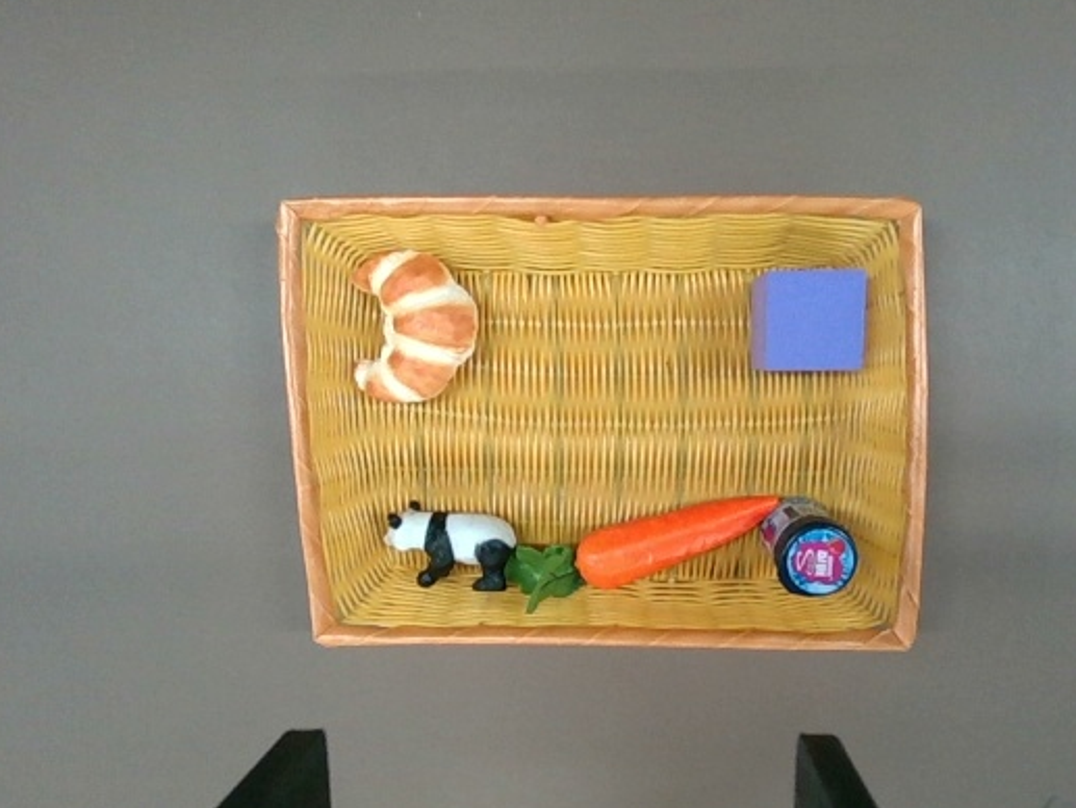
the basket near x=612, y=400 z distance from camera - 56.2 cm
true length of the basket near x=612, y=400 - 39.5 cm
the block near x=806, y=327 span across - 6.8 cm
